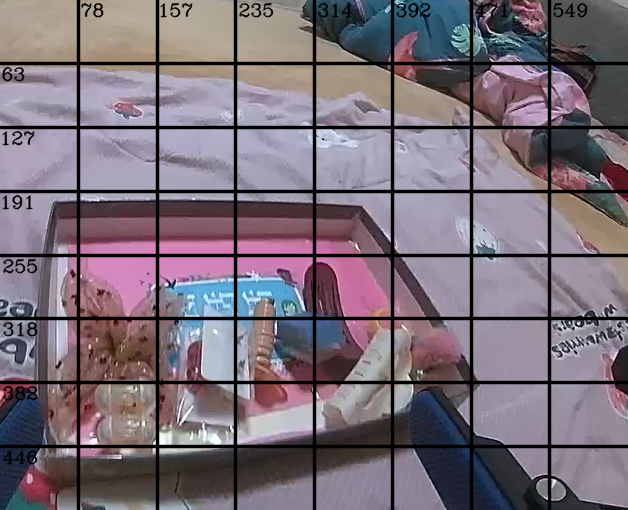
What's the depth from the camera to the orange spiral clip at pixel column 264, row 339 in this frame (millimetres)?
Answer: 317
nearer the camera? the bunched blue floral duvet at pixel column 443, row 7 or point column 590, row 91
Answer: bunched blue floral duvet at pixel column 443, row 7
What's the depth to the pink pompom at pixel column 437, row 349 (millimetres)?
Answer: 330
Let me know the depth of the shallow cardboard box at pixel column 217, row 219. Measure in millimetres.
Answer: 407
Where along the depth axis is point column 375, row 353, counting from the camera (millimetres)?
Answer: 308
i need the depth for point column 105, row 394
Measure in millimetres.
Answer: 227
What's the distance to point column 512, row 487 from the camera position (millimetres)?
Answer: 74
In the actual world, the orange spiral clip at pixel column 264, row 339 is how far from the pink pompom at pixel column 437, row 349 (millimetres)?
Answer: 131
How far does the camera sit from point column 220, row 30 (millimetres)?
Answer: 1086
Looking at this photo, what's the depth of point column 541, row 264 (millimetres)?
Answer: 552
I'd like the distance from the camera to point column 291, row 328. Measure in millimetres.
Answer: 321
